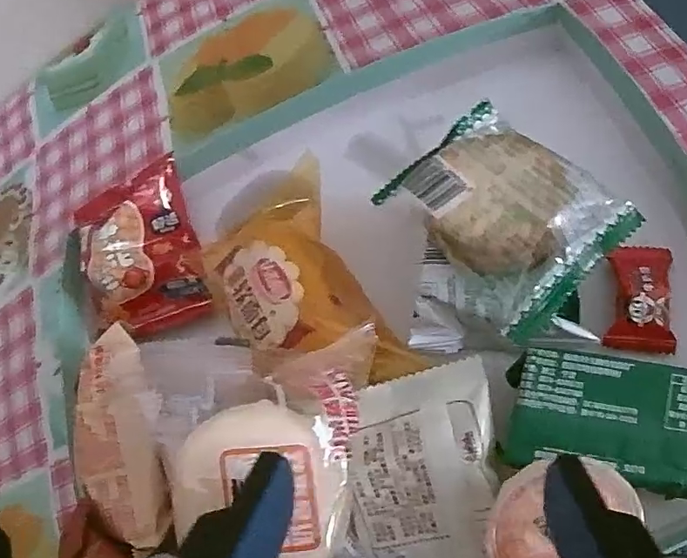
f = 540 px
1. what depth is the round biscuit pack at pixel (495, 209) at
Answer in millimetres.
About 169mm from the camera.
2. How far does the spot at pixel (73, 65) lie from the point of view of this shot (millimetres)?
That's 381mm.
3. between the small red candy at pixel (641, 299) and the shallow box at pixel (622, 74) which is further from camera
Probably the shallow box.
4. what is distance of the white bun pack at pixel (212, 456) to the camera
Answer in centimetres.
The white bun pack at pixel (212, 456) sits about 13.8cm away.
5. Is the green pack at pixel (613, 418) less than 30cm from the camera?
yep
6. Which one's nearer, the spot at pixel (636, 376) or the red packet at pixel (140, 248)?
I'd say the spot at pixel (636, 376).
